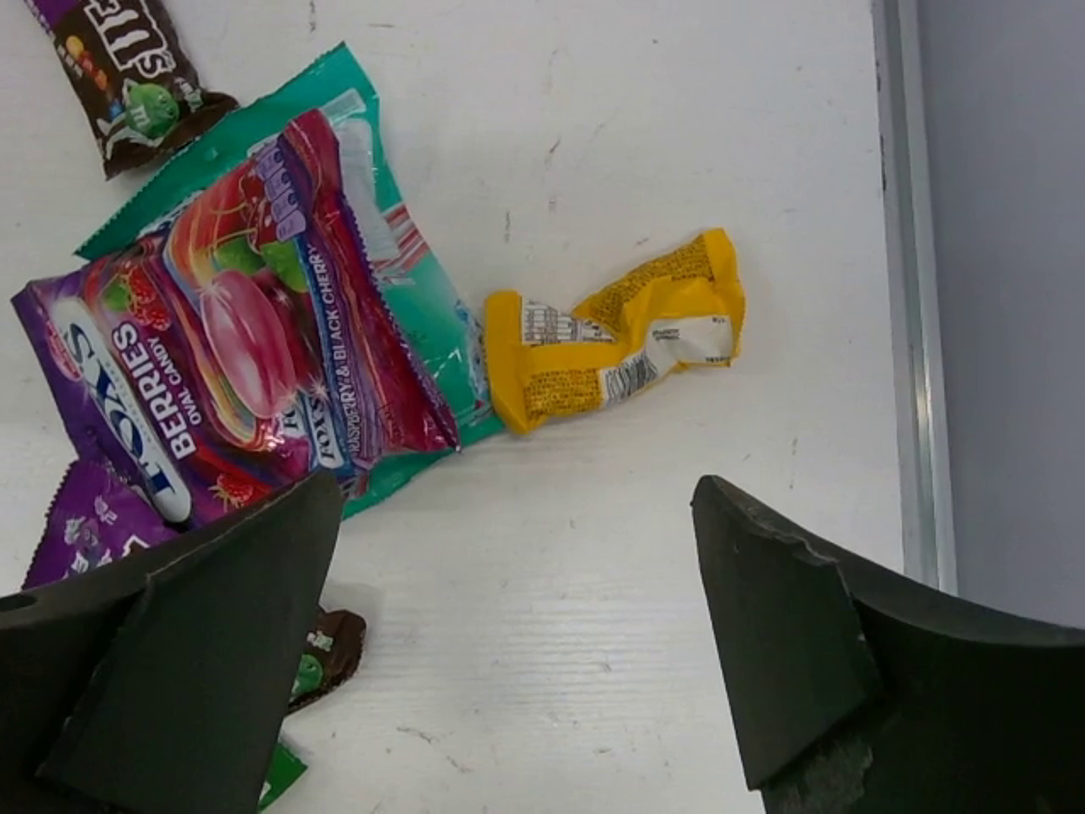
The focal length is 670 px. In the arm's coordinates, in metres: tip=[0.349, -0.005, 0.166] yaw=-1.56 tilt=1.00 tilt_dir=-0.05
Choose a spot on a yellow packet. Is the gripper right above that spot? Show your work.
Yellow packet: at (672, 314)
Going straight down, the gripper lands at: (497, 490)
Gap right in the image ~ 0.072 m
Gap up in the image ~ 0.074 m
Image right, in the arm's axes = (cos(yaw), sin(yaw)) = (cos(-1.56), sin(-1.56)) = (0.011, -1.000)
Image up, in the arm's axes = (-sin(yaw), cos(yaw)) = (1.000, 0.011)
Move = gap right * image right + gap up * image up = 0.072 * (0.011, -1.000) + 0.074 * (1.000, 0.011) = (0.075, -0.071) m
Goal = tip + move = (0.349, -0.005) + (0.075, -0.071) = (0.424, -0.076) m
Length of the move = sqrt(0.075**2 + (-0.071)**2) = 0.103 m
Lined up (within 0.02 m)? 0.103 >= 0.02, so no
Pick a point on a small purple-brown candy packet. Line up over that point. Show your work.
Small purple-brown candy packet: at (99, 521)
Going straight down, the gripper lands at: (497, 490)
Gap right in the image ~ -0.153 m
Gap up in the image ~ -0.014 m
Image right, in the arm's axes = (cos(yaw), sin(yaw)) = (cos(-1.56), sin(-1.56)) = (0.011, -1.000)
Image up, in the arm's axes = (-sin(yaw), cos(yaw)) = (1.000, 0.011)
Move = gap right * image right + gap up * image up = -0.153 * (0.011, -1.000) + (-0.014) * (1.000, 0.011) = (-0.016, 0.153) m
Goal = tip + move = (0.349, -0.005) + (-0.016, 0.153) = (0.333, 0.148) m
Length of the move = sqrt((-0.016)**2 + 0.153**2) = 0.154 m
Lined up before the move (within 0.02 m)? 0.154 >= 0.02, so no
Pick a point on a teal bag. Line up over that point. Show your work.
Teal bag: at (438, 326)
Going straight down, the gripper lands at: (497, 490)
Gap right in the image ~ -0.025 m
Gap up in the image ~ 0.065 m
Image right, in the arm's axes = (cos(yaw), sin(yaw)) = (cos(-1.56), sin(-1.56)) = (0.011, -1.000)
Image up, in the arm's axes = (-sin(yaw), cos(yaw)) = (1.000, 0.011)
Move = gap right * image right + gap up * image up = -0.025 * (0.011, -1.000) + 0.065 * (1.000, 0.011) = (0.065, 0.026) m
Goal = tip + move = (0.349, -0.005) + (0.065, 0.026) = (0.414, 0.021) m
Length of the move = sqrt(0.065**2 + 0.026**2) = 0.070 m
Lined up before the move (within 0.02 m)? 0.070 >= 0.02, so no
